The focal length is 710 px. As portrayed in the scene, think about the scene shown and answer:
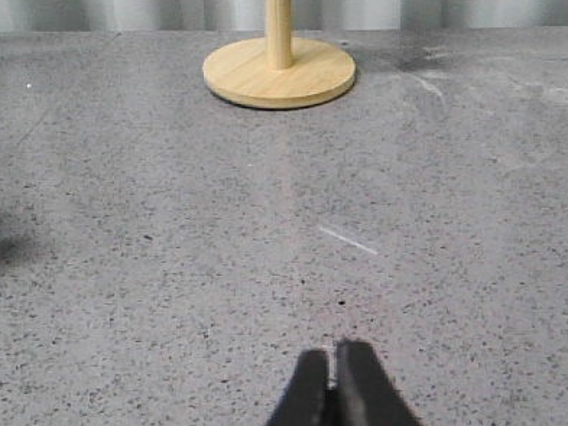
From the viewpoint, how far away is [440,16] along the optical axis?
0.713 m

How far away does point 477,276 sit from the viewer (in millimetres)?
367

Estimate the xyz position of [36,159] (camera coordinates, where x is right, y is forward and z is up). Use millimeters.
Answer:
(-168, 499, 37)

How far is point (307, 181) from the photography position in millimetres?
457

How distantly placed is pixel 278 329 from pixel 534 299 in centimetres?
12.8

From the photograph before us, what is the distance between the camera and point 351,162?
477 millimetres

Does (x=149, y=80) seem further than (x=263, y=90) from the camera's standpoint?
Yes

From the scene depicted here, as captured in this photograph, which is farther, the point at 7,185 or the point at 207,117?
the point at 207,117

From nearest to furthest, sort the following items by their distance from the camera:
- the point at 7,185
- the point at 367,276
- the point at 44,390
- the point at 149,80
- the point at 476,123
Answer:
the point at 44,390
the point at 367,276
the point at 7,185
the point at 476,123
the point at 149,80

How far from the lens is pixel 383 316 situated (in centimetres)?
34.5

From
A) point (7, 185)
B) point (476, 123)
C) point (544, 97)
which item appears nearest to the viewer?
point (7, 185)

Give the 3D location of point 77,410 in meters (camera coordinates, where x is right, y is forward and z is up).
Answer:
(-0.086, 0.308, -0.083)

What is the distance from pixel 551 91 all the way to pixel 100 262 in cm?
37.3

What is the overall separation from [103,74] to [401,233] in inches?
13.44

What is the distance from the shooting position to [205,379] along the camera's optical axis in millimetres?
318

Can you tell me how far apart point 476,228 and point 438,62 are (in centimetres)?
26.0

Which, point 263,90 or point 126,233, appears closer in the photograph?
point 126,233

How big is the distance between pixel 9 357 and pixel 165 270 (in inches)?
3.40

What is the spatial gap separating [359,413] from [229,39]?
635mm

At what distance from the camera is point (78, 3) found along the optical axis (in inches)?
28.86

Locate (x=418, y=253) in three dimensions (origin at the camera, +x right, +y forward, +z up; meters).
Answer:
(0.074, 0.387, -0.022)

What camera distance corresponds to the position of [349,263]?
38.2 centimetres

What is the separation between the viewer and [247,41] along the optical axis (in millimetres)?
637
